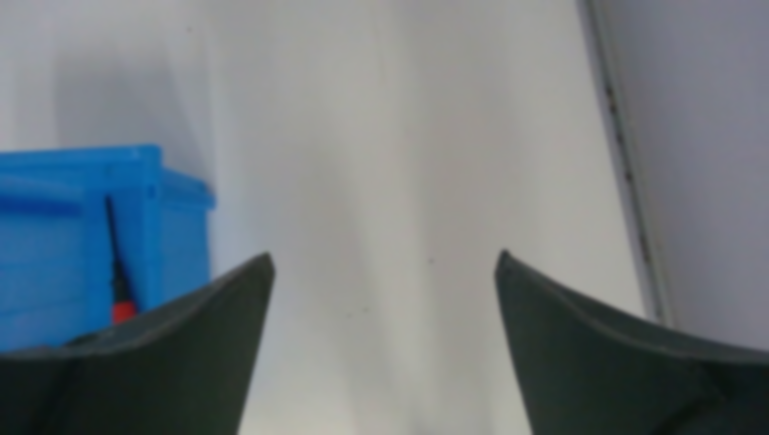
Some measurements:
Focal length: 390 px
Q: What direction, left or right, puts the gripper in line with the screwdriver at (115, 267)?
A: Left
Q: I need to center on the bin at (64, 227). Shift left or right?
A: Left
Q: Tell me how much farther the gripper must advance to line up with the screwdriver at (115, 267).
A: 5.0 inches
